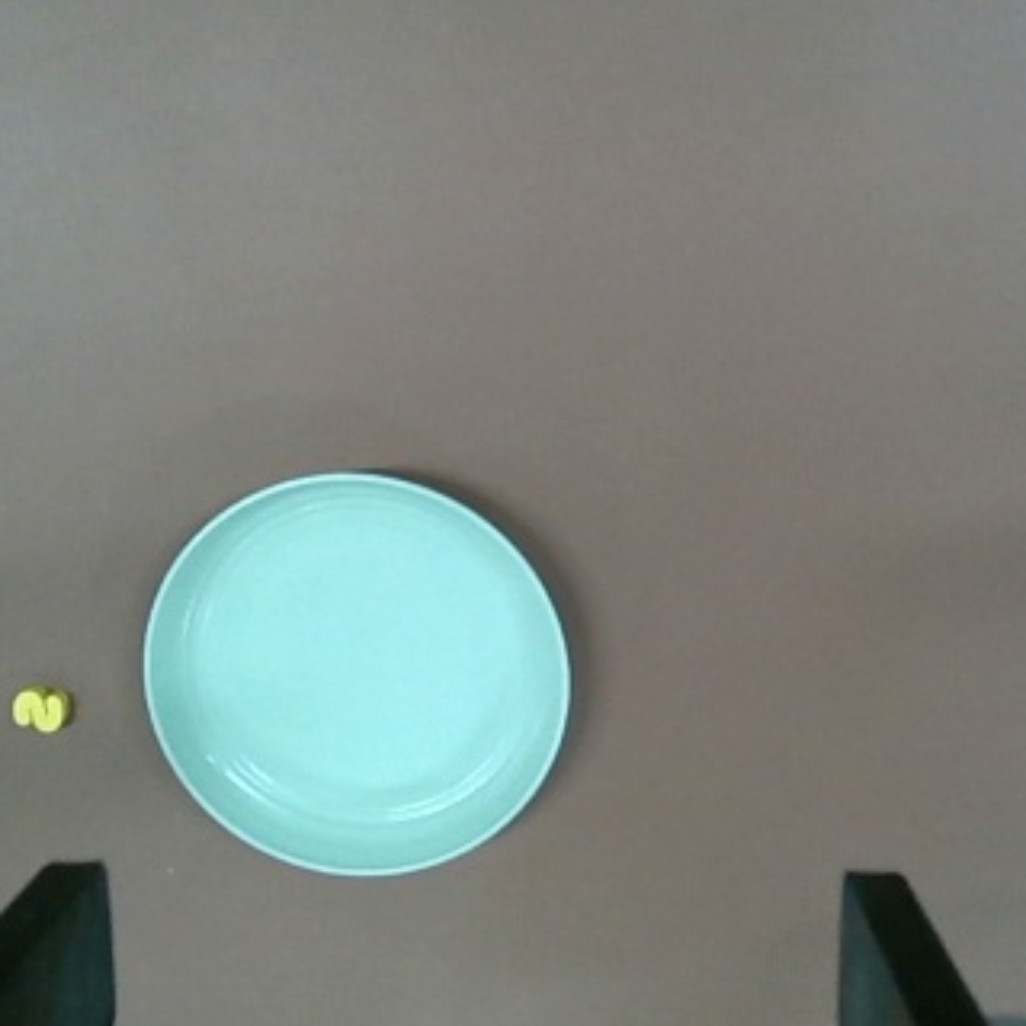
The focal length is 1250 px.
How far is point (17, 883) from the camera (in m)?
0.631
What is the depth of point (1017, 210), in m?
0.544
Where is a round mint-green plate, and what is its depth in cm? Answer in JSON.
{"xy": [357, 658], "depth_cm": 59.2}
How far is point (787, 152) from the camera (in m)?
0.543
